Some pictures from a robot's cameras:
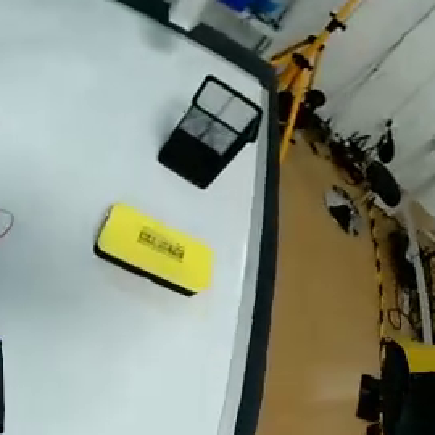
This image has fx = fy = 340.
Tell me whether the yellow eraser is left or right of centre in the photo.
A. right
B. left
B.
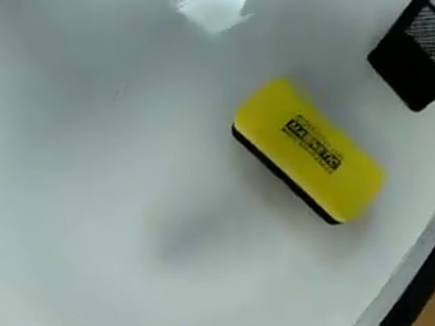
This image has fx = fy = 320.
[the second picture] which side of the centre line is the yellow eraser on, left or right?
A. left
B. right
B.
